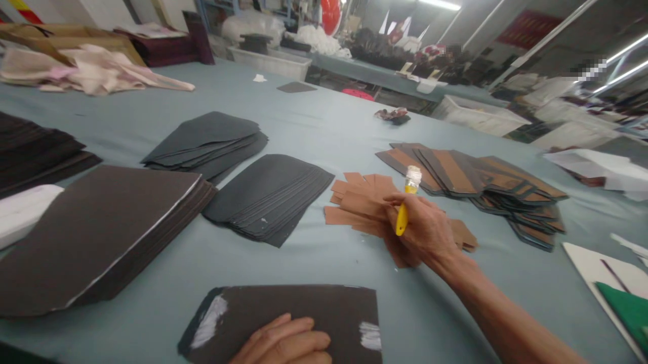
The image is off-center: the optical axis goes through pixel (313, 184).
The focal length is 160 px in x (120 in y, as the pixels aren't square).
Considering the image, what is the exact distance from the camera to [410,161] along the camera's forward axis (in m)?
0.48

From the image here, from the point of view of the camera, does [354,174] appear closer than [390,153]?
Yes

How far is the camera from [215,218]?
0.25 m

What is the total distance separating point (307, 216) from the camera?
30.2 cm

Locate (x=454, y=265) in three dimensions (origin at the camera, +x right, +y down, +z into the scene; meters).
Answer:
(0.184, 0.140, 0.210)

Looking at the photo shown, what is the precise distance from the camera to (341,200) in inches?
12.85

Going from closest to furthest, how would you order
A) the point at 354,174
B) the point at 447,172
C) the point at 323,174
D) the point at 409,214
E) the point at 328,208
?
1. the point at 409,214
2. the point at 328,208
3. the point at 323,174
4. the point at 354,174
5. the point at 447,172

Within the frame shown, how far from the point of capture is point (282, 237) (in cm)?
26.1

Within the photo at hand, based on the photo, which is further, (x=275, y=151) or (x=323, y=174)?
(x=275, y=151)

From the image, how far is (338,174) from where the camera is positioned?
1.323 feet

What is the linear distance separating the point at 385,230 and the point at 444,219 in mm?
100

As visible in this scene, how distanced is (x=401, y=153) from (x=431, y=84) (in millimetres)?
1993

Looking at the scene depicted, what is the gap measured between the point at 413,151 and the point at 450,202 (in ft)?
0.77

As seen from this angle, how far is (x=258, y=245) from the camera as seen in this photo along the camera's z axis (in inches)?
9.72

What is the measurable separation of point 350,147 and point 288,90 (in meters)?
0.55

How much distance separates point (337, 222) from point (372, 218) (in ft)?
0.23

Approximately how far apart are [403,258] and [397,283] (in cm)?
5.2

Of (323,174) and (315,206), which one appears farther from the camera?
(323,174)

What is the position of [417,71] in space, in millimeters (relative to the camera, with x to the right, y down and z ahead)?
(1271, -1838, 1970)

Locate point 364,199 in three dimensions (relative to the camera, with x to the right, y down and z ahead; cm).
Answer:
(10.2, 4.1, 32.5)

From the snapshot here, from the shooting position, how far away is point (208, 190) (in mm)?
281

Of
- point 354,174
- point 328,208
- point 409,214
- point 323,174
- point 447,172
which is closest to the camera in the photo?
point 409,214

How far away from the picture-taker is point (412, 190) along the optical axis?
0.898 feet
